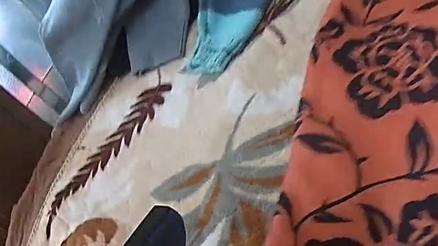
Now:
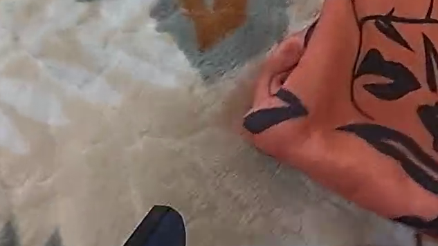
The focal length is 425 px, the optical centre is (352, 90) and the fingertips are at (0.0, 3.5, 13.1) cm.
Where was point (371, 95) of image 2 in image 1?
out of view
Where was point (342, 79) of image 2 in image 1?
out of view
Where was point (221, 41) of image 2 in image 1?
out of view
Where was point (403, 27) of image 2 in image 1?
[338, 208]
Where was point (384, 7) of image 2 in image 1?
[317, 203]
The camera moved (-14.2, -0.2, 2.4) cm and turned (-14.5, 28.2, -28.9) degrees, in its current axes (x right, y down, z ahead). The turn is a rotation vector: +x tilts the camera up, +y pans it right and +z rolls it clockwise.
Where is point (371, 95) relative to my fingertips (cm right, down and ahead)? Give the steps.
Match in image 1: out of view, so can't triangulate
Estimated depth ~ 14.3 cm
Right of the camera = (x - centre x) * depth / focal length = (371 - 352) * 14.3 / 425 = 0.6 cm
Down from the camera = (y - centre y) * depth / focal length = (95 - 90) * 14.3 / 425 = 0.2 cm
From the fingertips = (right, down, depth) - fingertips = (0.6, 0.2, 14.3) - (0.0, 3.5, 13.1) = (0.6, -3.3, 1.2) cm
Is that point where the fingertips would close? no
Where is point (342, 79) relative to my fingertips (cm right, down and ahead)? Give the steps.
Match in image 1: out of view, so can't triangulate
Estimated depth ~ 13.8 cm
Right of the camera = (x - centre x) * depth / focal length = (342 - 352) * 13.8 / 425 = -0.3 cm
Down from the camera = (y - centre y) * depth / focal length = (79 - 90) * 13.8 / 425 = -0.4 cm
From the fingertips = (right, down, depth) - fingertips = (-0.3, -0.4, 13.8) - (0.0, 3.5, 13.1) = (-0.3, -3.9, 0.7) cm
Is that point where the fingertips would close? no
